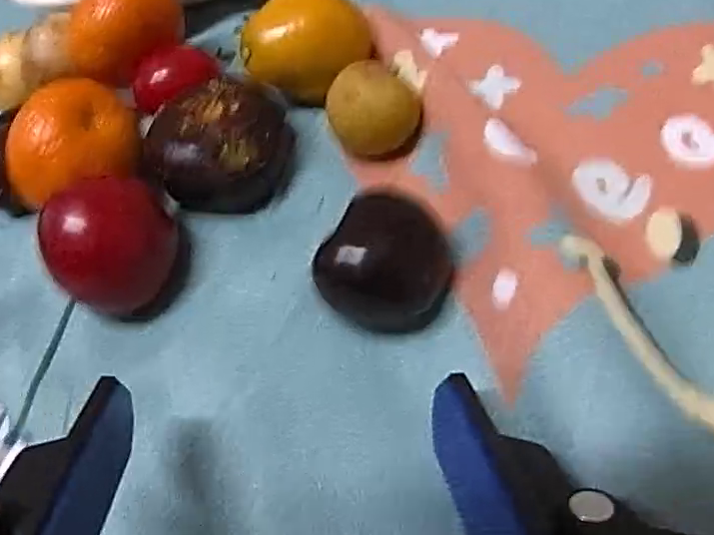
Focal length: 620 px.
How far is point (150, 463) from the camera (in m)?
0.136
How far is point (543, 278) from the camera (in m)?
0.121
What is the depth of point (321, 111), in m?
0.197
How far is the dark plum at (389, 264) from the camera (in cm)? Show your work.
True size ≈ 3.0 cm
Endpoints: (349, 321), (427, 210)
Size in pixels = √((427 - 349)² + (321 - 210)²) = 136 px
Distance from the camera = focal length × true size / size in pixels = 620 × 3.0 / 136 = 13.7 cm
